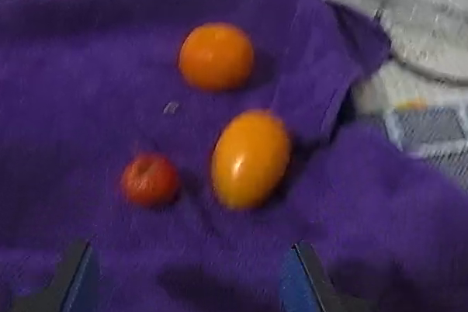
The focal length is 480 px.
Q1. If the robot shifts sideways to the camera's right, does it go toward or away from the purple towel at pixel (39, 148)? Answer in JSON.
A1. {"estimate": "away from"}

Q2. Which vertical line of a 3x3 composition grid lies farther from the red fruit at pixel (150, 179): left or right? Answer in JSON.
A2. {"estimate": "right"}

